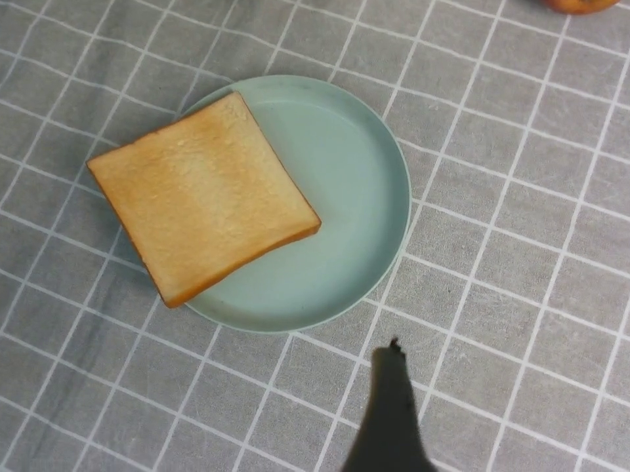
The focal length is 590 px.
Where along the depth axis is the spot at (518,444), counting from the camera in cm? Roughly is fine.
37 centimeters
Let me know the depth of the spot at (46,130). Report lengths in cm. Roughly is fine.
46 centimeters
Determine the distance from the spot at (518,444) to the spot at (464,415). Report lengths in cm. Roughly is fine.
4 centimeters
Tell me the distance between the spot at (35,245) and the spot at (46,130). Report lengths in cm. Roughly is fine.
9 centimeters
